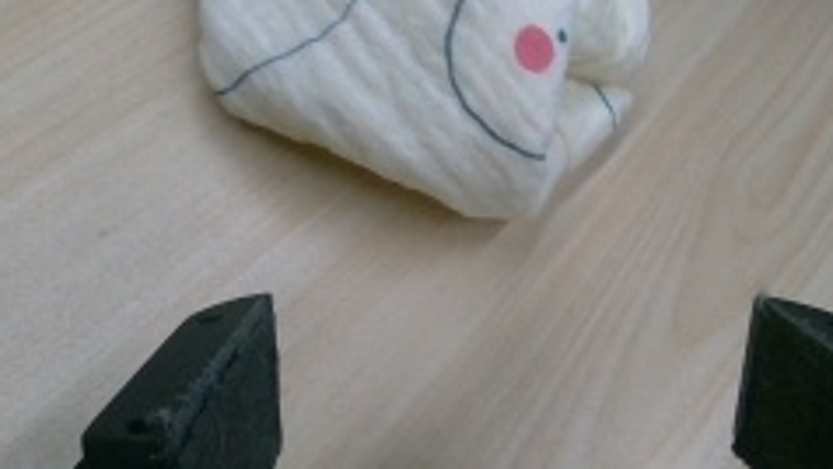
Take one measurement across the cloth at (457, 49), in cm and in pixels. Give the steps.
True size ~ 9.8 cm
Edges: (201, 49), (642, 49)
Apparent size = 642 - 201 = 441 px
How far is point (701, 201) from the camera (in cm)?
19.5
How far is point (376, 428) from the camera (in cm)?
14.1
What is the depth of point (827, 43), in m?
0.246
